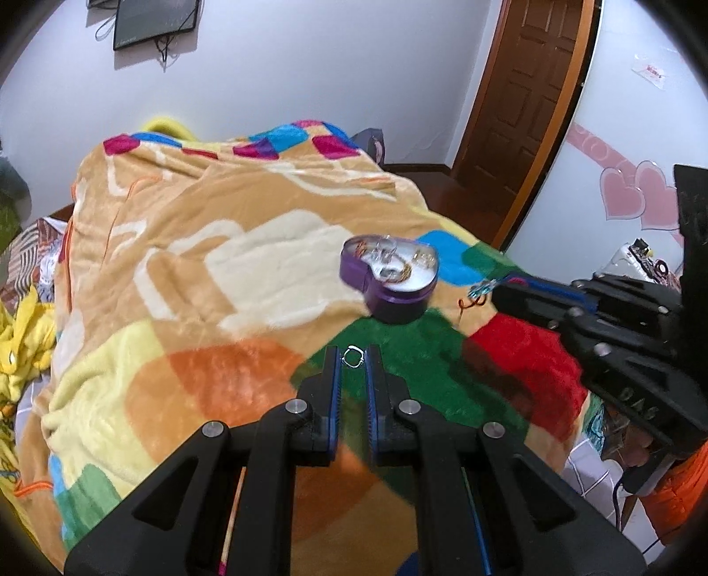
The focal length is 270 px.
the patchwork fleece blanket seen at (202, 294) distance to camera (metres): 0.225
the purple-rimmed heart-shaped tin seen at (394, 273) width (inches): 3.7
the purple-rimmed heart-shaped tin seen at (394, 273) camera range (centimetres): 25.8
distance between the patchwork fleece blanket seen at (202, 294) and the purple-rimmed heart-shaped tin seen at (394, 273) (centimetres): 18.3
